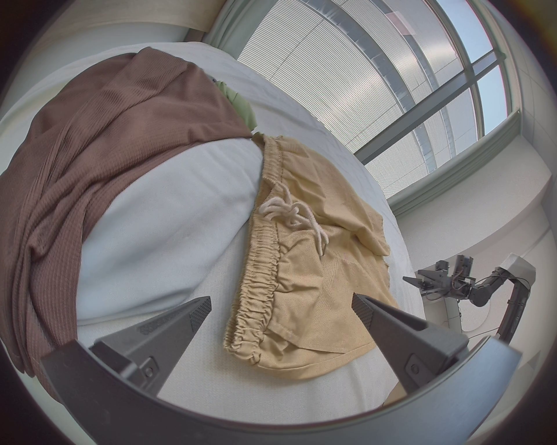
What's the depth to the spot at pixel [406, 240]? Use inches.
About 62.0 inches from the camera.

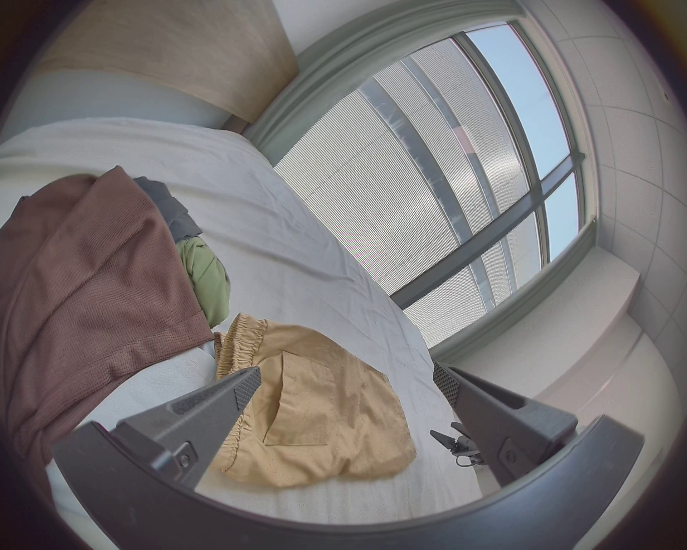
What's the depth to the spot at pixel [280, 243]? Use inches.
About 19.7 inches from the camera.

